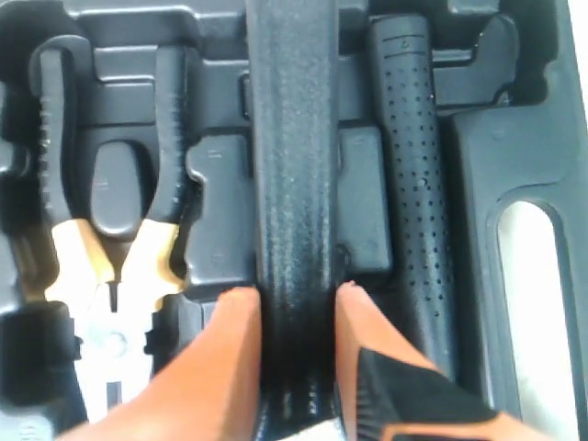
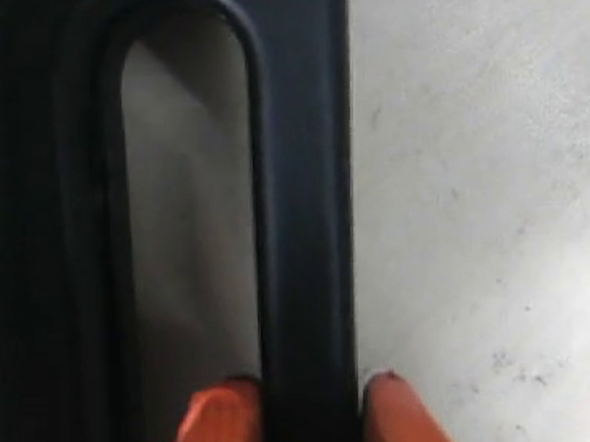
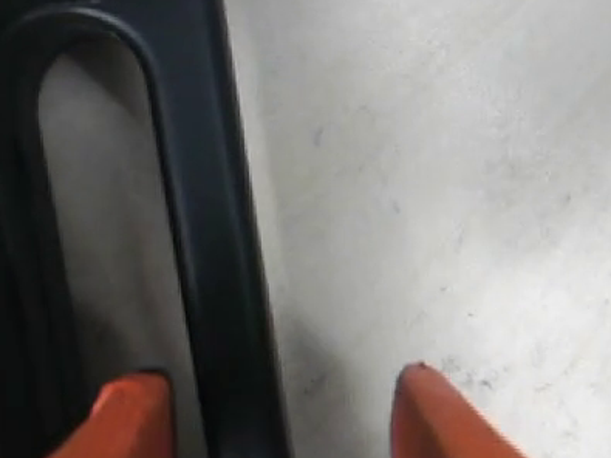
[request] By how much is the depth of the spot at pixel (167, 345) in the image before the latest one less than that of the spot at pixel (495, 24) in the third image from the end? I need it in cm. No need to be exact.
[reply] 2cm
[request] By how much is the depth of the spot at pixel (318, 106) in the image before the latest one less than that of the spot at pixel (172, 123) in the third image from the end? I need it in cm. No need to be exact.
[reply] 4cm
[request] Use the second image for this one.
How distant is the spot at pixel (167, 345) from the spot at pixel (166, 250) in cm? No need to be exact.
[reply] roughly 2cm
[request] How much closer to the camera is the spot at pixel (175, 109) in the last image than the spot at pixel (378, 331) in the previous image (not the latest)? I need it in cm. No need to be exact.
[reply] 4cm
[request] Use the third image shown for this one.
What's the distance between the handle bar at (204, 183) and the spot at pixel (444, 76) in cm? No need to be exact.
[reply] roughly 6cm
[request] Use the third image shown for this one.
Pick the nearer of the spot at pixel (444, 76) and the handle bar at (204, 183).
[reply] the handle bar at (204, 183)
